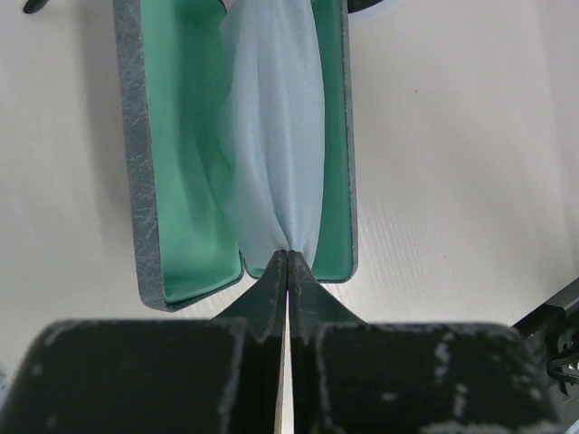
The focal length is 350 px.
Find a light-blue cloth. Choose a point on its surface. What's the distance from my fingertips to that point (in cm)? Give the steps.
Where the fingertips would meet: at (288, 262), depth ≈ 14.9 cm
Light-blue cloth: at (272, 110), depth ≈ 15.3 cm
Ahead = object depth - fingertip depth = 15.3 - 14.9 = 0.4 cm
Right of the fingertips ≈ -0.7 cm
Down from the fingertips ≈ -6.5 cm
Distance = sqrt(ahead^2 + right^2 + down^2) = sqrt(0.4^2 + (-0.7)^2 + (-6.5)^2) = 6.5 cm
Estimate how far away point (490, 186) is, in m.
0.302
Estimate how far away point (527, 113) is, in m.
0.316
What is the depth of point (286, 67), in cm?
15.3
